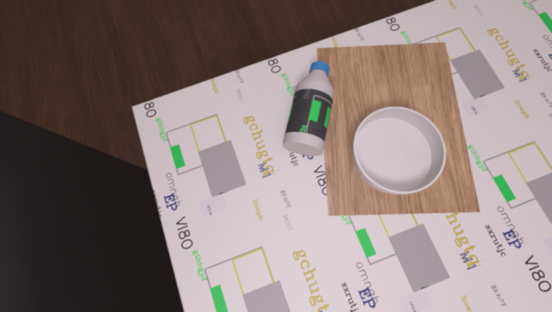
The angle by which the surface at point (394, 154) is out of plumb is 90 degrees.
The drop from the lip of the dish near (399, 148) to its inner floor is 1 in.
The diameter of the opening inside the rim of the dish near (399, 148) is 5 in.
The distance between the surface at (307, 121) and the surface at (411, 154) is 7 in.
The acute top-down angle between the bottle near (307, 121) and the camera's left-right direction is 77 degrees.
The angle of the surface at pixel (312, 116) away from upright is 80 degrees.
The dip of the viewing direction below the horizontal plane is 75 degrees.
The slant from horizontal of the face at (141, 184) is 90 degrees.
